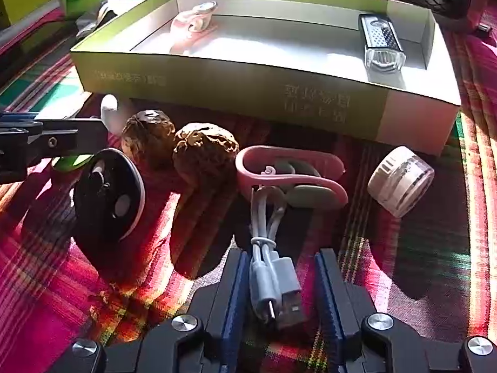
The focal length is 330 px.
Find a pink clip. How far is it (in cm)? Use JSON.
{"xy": [257, 158], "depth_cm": 14.8}
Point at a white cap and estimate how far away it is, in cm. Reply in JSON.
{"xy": [401, 177], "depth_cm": 13.0}
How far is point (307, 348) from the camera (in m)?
0.108
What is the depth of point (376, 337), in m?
0.074
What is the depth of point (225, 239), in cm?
13.8
